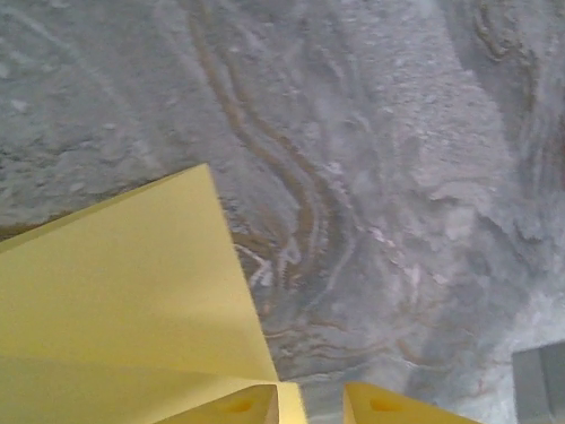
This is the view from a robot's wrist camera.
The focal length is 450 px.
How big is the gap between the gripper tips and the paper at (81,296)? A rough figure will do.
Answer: approximately 2 inches
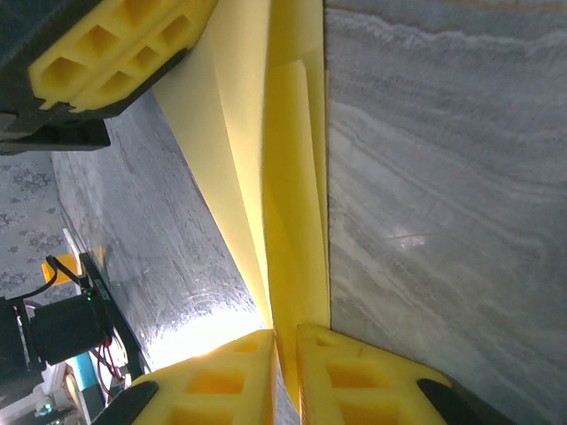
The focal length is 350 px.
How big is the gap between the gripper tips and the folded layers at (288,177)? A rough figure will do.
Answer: approximately 2 inches
